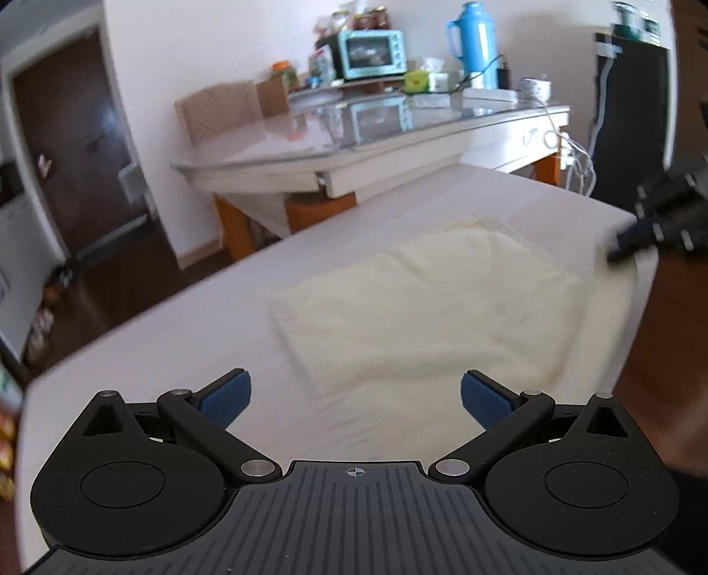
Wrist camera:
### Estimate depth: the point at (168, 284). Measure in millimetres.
1697

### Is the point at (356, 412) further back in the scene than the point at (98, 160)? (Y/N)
N

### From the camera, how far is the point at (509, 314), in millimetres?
254

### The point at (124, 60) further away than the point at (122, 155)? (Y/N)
N

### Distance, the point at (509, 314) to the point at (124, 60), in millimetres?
1953

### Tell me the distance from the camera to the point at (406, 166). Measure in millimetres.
499

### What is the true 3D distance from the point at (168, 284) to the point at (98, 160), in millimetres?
1877

